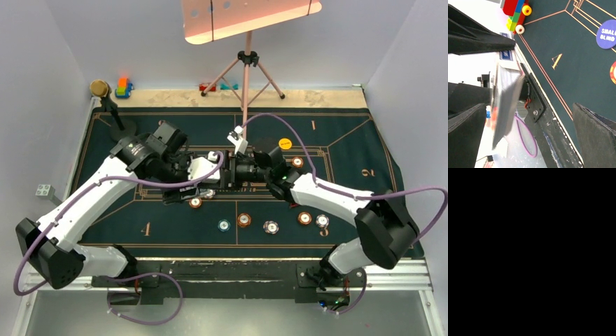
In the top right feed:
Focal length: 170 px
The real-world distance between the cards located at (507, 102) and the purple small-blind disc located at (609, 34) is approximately 0.232 metres.
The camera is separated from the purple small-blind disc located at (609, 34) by 0.276 metres.
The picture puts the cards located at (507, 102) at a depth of 0.124 metres.
